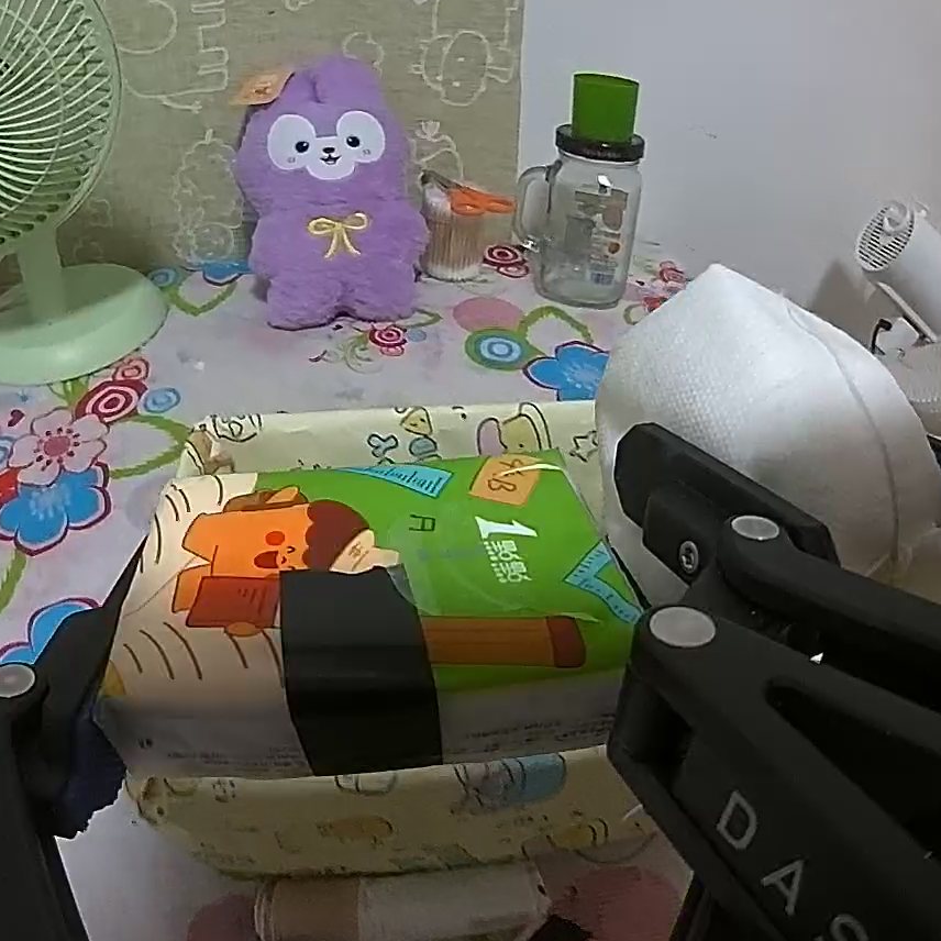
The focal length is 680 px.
Question: Width of the purple plush toy please. Give it in centimeters. Roughly is fine. Don't use digits.
Answer: twelve centimetres

Question: Seen from the camera, which is farther off, the white cloth at (744,375) or the purple plush toy?
Answer: the purple plush toy

